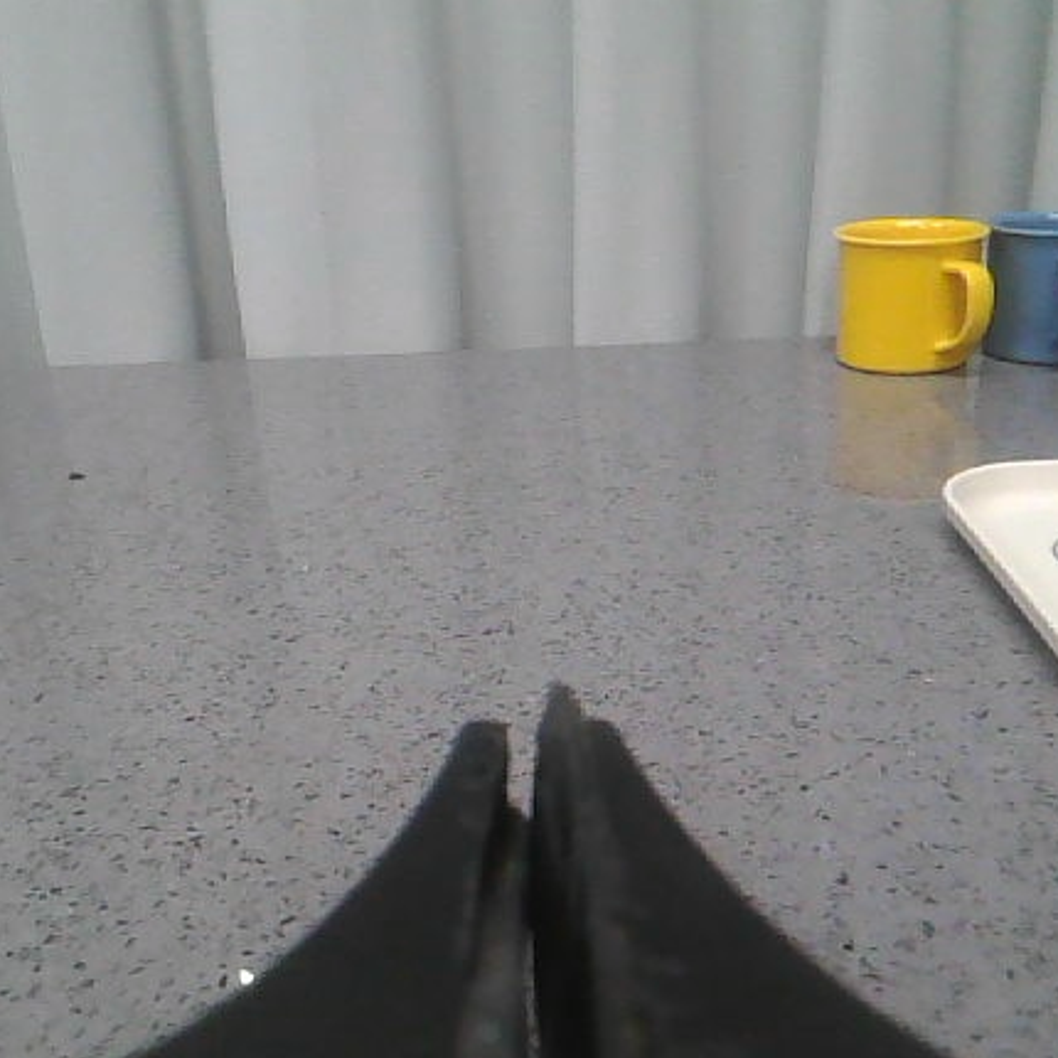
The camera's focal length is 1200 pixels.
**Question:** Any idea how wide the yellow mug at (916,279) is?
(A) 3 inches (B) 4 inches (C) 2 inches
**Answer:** (A) 3 inches

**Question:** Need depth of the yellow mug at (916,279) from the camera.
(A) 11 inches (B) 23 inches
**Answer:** (B) 23 inches

